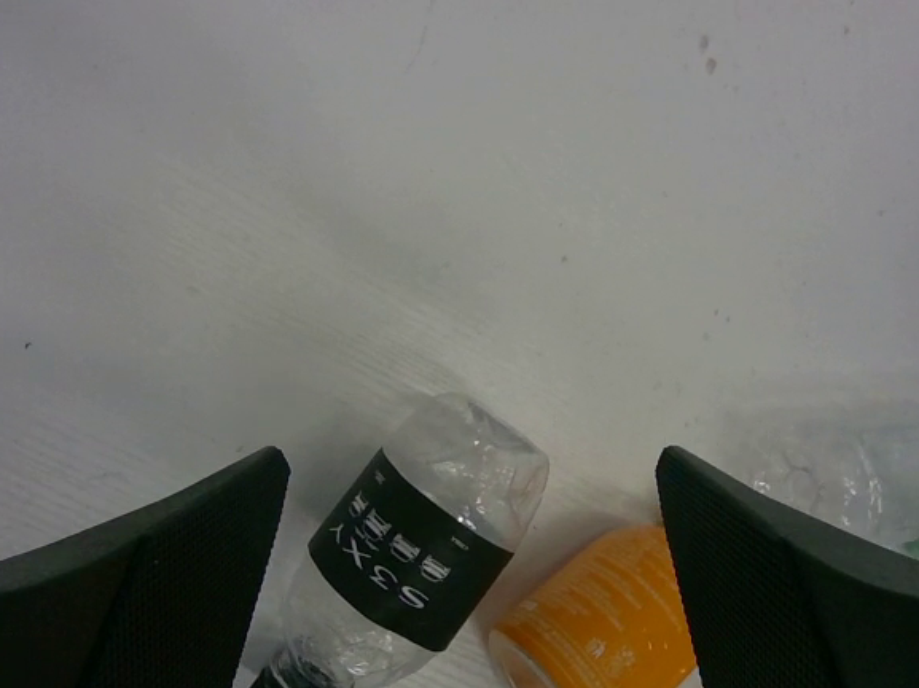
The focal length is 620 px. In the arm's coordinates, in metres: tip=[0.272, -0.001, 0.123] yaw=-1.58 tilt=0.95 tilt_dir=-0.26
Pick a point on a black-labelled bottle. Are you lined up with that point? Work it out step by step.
Black-labelled bottle: at (408, 553)
Where the gripper would land if it went straight down: (409, 472)
Offset right in the image ~ 0.000 m
Offset up in the image ~ -0.026 m
Image right, in the arm's axes = (cos(yaw), sin(yaw)) = (cos(-1.58), sin(-1.58)) = (-0.009, -1.000)
Image up, in the arm's axes = (-sin(yaw), cos(yaw)) = (1.000, -0.009)
Move = offset right * image right + offset up * image up = 0.000 * (-0.009, -1.000) + (-0.026) * (1.000, -0.009) = (-0.026, 0.000) m
Target = tip + move = (0.272, -0.001) + (-0.026, 0.000) = (0.246, -0.001) m
Length of the move = sqrt((-0.026)**2 + 0.000**2) = 0.026 m
Lined up (within 0.02 m)? 0.026 >= 0.02, so no
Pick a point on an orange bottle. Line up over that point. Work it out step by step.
Orange bottle: at (591, 652)
Where the gripper would land if it went straight down: (409, 472)
Offset right in the image ~ 0.067 m
Offset up in the image ~ -0.065 m
Image right, in the arm's axes = (cos(yaw), sin(yaw)) = (cos(-1.58), sin(-1.58)) = (-0.009, -1.000)
Image up, in the arm's axes = (-sin(yaw), cos(yaw)) = (1.000, -0.009)
Move = offset right * image right + offset up * image up = 0.067 * (-0.009, -1.000) + (-0.065) * (1.000, -0.009) = (-0.066, -0.066) m
Target = tip + move = (0.272, -0.001) + (-0.066, -0.066) = (0.206, -0.067) m
Length of the move = sqrt((-0.066)**2 + (-0.066)**2) = 0.093 m
Already lined up (within 0.02 m)? 0.093 >= 0.02, so no
